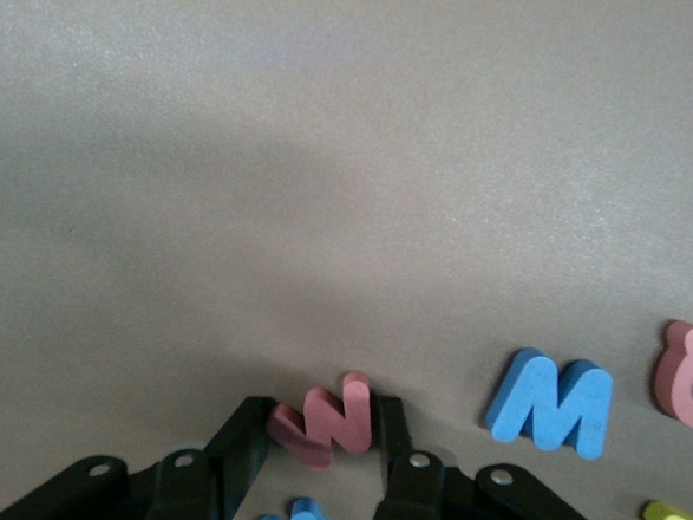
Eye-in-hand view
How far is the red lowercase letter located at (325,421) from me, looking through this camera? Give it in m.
0.147

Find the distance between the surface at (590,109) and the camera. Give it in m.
0.140

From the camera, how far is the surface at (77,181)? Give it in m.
0.141

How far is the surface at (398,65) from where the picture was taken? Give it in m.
0.137

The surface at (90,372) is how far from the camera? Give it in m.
0.151

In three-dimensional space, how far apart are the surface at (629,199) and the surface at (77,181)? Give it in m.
0.174

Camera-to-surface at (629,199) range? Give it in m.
0.145

